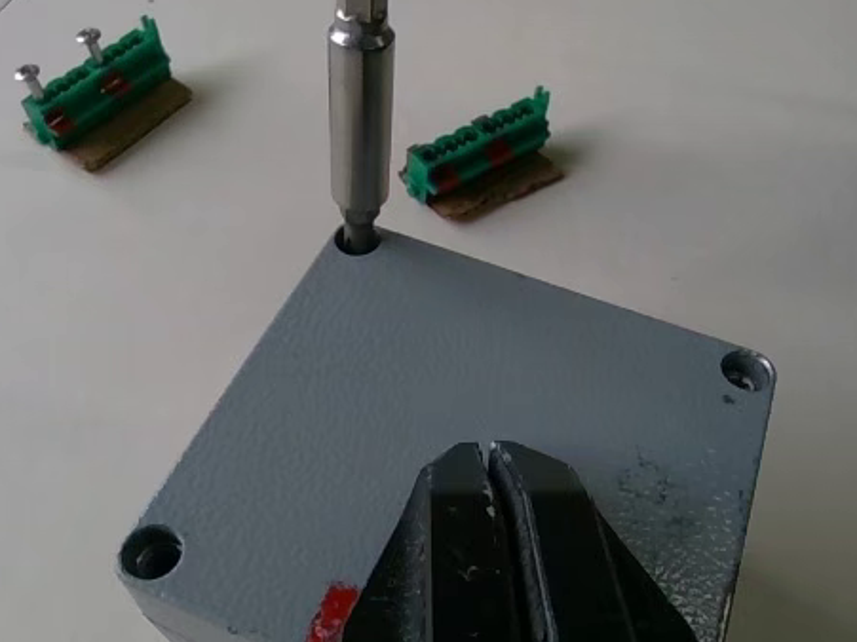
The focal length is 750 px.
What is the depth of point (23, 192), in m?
0.203
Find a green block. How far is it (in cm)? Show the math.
Position in the image: (498, 137)
Edge pixels: (469, 123), (490, 168)
Size in the image = √((490 - 469)² + (168 - 123)²) = 50 px
Actual size ≈ 1.4 cm
Depth = focal length · actual size / size in the image = 750 · 1.4 / 50 = 21.0 cm
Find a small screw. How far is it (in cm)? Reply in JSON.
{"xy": [90, 35], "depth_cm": 20.5}
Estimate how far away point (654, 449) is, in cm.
10.8
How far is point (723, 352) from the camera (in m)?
0.116
